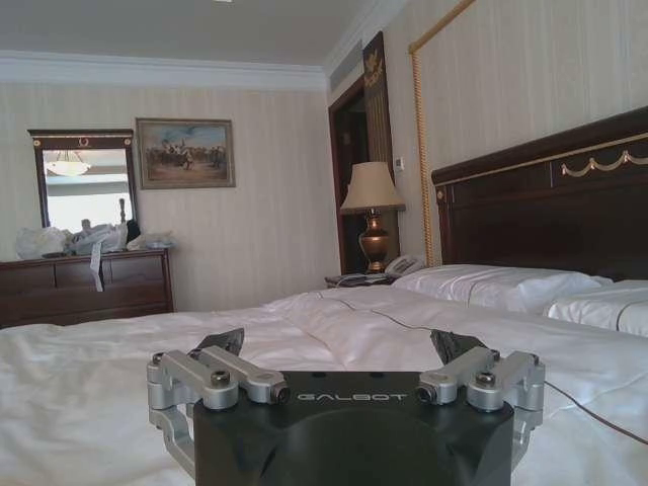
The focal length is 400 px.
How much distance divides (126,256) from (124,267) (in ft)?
0.276

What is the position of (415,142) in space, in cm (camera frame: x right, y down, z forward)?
(61.7, -66.0, 252.6)

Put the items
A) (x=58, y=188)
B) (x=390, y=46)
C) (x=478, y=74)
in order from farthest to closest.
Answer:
(x=58, y=188) → (x=390, y=46) → (x=478, y=74)

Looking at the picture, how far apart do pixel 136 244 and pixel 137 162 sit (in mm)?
822

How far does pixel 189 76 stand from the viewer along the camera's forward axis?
3.560m

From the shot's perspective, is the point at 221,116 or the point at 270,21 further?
the point at 221,116

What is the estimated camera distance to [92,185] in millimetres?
3276

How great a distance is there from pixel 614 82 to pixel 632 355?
1.181m

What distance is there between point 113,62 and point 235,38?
3.539 feet

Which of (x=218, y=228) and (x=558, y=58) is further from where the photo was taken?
(x=218, y=228)

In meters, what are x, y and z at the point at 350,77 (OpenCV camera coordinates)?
(0.274, -1.448, 3.400)

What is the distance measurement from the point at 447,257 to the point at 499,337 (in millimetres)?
1522

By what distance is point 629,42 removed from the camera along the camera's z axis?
4.203 ft

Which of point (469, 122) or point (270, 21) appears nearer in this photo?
point (469, 122)

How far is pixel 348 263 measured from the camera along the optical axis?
12.743 ft

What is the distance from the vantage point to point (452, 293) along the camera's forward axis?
1.566 meters

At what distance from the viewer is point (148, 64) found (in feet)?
11.271

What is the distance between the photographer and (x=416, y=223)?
8.485 ft

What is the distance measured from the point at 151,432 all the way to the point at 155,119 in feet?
11.071

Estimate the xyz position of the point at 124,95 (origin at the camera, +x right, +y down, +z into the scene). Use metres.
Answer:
(-1.682, -1.294, 3.395)

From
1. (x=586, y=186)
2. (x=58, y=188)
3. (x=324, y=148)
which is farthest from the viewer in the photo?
(x=324, y=148)

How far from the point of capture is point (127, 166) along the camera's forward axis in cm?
335.5

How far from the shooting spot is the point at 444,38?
7.080 feet
